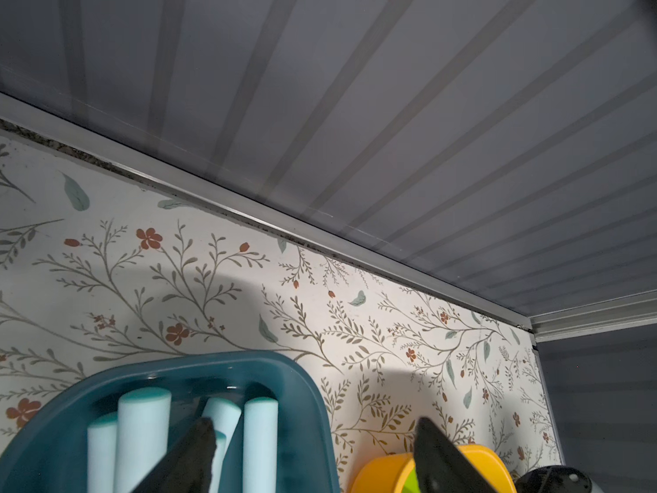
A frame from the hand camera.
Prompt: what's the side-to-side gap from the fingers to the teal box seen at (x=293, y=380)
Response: 13 millimeters to the left

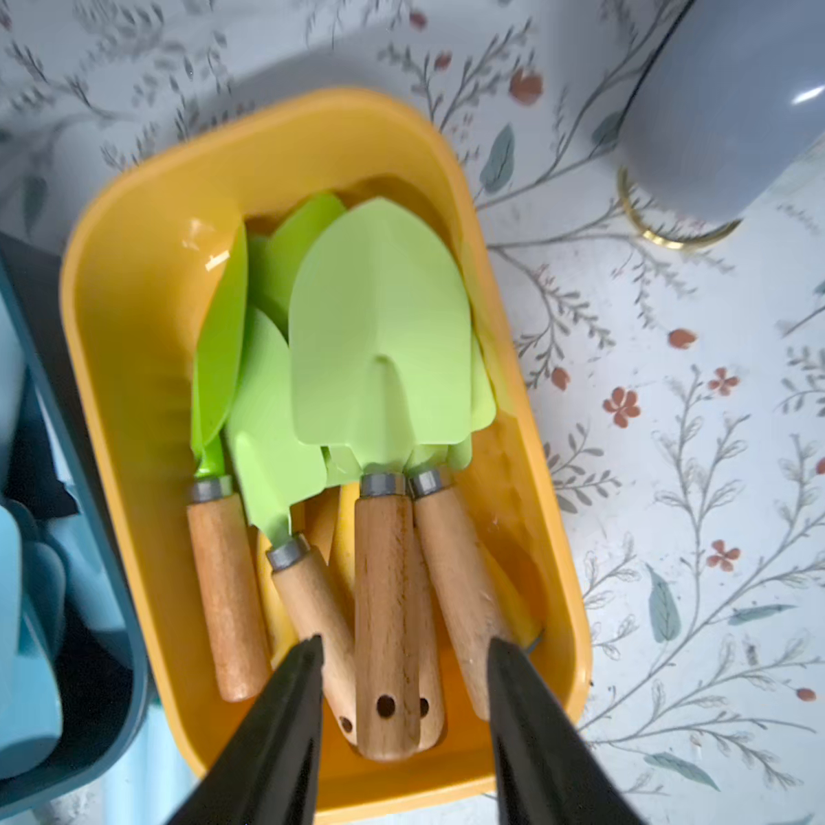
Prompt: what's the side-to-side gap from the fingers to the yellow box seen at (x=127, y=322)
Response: 121 millimeters to the left

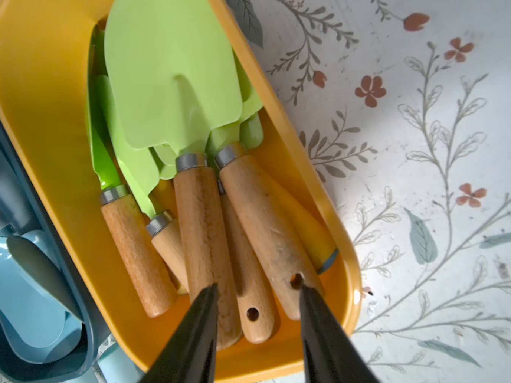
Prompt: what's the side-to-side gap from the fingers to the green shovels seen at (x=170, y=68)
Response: 50 millimeters to the left

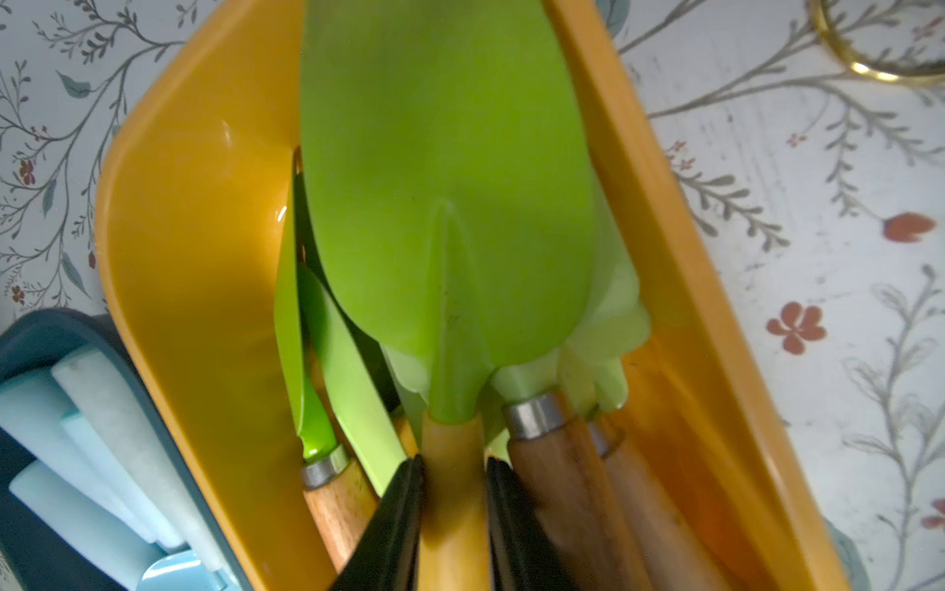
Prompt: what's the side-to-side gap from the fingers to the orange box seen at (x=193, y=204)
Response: 98 millimeters to the left

